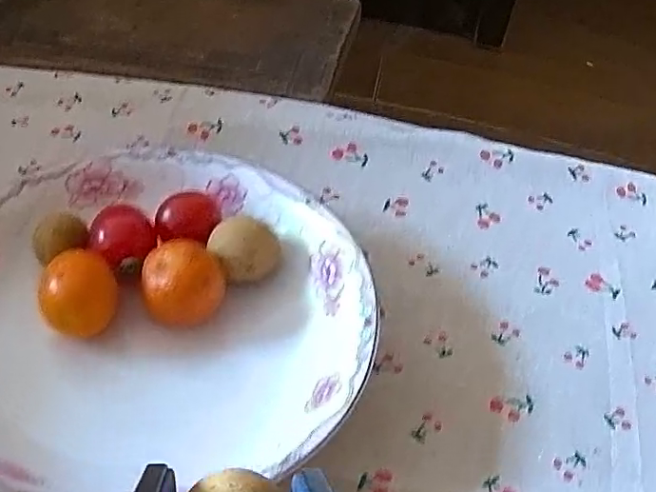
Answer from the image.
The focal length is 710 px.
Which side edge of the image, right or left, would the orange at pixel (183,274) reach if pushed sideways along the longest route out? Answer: Right.
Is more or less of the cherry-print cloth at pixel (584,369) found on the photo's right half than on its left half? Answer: More.
